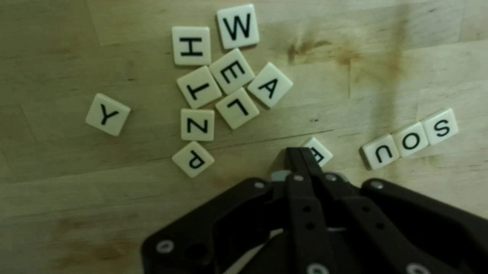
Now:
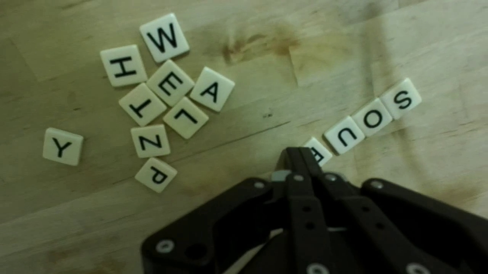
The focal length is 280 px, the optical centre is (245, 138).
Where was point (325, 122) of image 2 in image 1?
[366, 136]
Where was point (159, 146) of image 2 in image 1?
[205, 131]
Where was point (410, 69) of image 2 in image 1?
[454, 101]
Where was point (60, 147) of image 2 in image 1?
[106, 115]
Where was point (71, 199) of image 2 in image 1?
[100, 170]
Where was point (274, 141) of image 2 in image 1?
[314, 146]
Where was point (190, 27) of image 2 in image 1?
[263, 21]
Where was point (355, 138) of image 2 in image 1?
[390, 157]
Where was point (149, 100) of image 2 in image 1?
[207, 84]
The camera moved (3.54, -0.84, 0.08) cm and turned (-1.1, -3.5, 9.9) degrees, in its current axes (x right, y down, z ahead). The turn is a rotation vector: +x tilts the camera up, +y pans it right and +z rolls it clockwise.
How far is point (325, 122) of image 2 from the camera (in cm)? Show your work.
Match in image 1: (366, 136)
Lens distortion: small
Without the rotation = (366, 136) rotated by (1.1, 3.5, -9.9) degrees = (384, 108)
Shift in x = 384 − 325 = 59 px
Pixels from centre = 384 − 245 = 139 px
Depth = (focal length × move right − pixels from centre × move ahead) / shift = (280 × 3.54 − 139 × 0.08) / 59 = (991.2 − 11.12) / 59 = 980.08 / 59 = 16.6 cm
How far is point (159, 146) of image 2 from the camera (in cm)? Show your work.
Match in image 1: (205, 131)
Lens distortion: small
Without the rotation = (205, 131) rotated by (1.1, 3.5, -9.9) degrees = (221, 131)
Shift in x = 221 − 159 = 62 px
Pixels from centre = 221 − 245 = -24 px
Depth = (focal length × move right − pixels from centre × move ahead) / shift = (280 × 3.54 − (-24) × 0.08) / 62 = (991.2 − (-1.92)) / 62 = 993.12 / 62 = 16.0 cm
